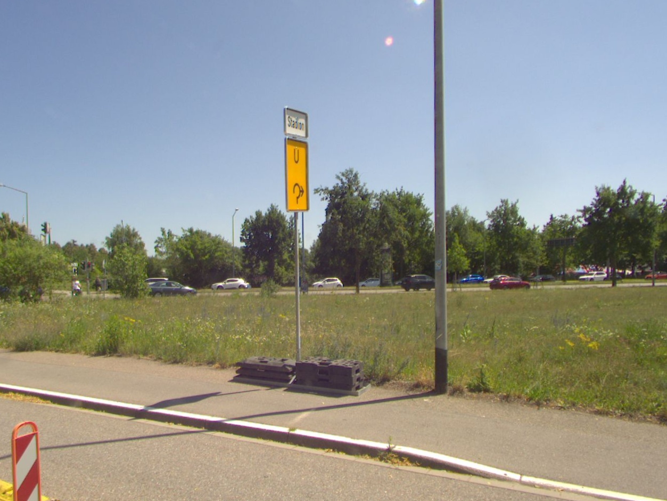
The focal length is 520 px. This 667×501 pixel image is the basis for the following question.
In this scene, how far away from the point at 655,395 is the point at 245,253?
217ft

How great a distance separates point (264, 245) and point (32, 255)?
4489 cm

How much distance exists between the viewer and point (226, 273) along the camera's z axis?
240 feet

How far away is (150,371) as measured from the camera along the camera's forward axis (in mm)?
7826

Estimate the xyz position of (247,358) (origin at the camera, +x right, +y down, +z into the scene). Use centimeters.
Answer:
(-137, 166, 815)

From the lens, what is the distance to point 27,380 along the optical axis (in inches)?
279

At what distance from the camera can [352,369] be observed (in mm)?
6448

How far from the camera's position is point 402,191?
76355 mm

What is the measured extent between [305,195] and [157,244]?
65.4 m

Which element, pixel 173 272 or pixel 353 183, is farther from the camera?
pixel 173 272

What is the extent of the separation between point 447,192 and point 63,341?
812 centimetres

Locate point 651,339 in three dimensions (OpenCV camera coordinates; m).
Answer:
(5.79, 1.61, 10.41)

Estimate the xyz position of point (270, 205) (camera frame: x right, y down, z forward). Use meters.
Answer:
(-8.44, -5.71, 69.18)

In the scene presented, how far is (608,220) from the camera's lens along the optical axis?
5828cm

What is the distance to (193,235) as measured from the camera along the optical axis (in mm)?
65987

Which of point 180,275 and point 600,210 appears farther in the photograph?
point 180,275

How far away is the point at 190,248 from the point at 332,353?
6049 centimetres

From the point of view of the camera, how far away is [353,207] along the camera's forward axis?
46.0 m

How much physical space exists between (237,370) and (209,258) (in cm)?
6073

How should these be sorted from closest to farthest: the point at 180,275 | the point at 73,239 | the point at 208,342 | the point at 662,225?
the point at 208,342 → the point at 73,239 → the point at 662,225 → the point at 180,275

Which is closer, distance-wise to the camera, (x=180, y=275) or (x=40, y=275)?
(x=40, y=275)

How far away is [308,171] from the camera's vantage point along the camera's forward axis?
7.21 metres

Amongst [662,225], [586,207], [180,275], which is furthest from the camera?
[180,275]
